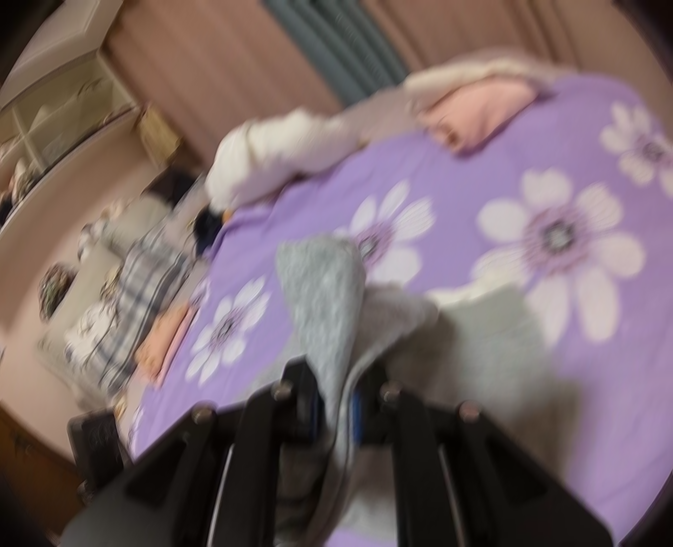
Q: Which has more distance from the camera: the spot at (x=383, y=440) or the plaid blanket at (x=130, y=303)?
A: The plaid blanket at (x=130, y=303), it's more distant.
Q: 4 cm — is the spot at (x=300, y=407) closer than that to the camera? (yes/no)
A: no
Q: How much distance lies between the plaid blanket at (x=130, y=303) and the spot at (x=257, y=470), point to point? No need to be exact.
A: My estimate is 109 cm.
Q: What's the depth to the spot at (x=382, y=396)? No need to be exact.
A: It's roughly 8 cm from the lens.
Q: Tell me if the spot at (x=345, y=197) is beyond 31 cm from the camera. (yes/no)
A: yes
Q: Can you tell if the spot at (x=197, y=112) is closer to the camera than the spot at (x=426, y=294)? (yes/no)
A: no
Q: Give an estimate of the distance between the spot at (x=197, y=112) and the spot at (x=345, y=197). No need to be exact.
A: The distance is about 143 cm.
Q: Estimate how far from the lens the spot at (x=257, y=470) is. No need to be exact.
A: 5 cm or so.
